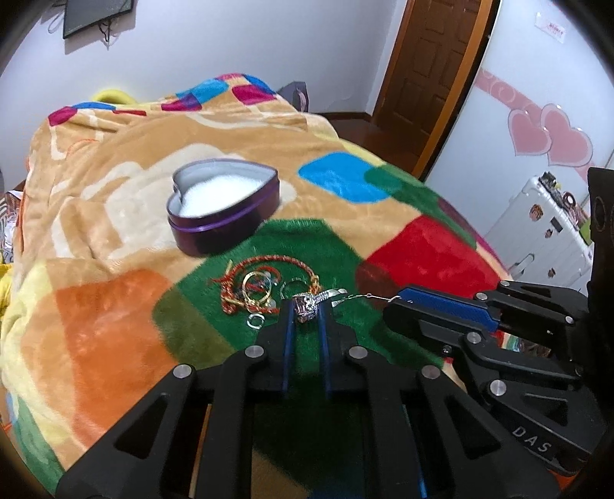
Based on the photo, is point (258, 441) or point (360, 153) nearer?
point (258, 441)

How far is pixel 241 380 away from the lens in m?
0.065

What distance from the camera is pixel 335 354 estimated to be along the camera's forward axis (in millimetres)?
82

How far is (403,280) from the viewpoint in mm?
174

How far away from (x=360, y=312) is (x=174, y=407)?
0.426ft

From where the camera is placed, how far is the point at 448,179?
1015 mm

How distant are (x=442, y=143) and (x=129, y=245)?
4.115 feet

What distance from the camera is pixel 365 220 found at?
206 mm

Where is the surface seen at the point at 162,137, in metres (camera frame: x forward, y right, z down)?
(0.248, -0.194, -0.147)

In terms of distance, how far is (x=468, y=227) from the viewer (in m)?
0.270

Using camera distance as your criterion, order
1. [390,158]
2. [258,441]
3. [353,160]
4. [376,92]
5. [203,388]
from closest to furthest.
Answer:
[203,388] < [258,441] < [353,160] < [390,158] < [376,92]

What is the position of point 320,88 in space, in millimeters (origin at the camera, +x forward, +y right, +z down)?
(1514, 97, -1222)

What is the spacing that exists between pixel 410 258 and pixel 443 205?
0.517 ft

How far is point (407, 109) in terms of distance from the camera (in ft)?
5.189

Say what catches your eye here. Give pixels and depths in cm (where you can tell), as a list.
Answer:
- thin silver chain [357, 296]
- sparkly silver ring [307, 305]
- open purple heart-shaped tin [223, 207]
- blanket [422, 246]: 19.7 cm
- red-and-gold cord bracelet [269, 280]

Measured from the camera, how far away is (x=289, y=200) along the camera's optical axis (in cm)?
22.6

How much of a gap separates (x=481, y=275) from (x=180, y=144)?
38.1 cm

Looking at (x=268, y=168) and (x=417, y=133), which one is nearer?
(x=268, y=168)
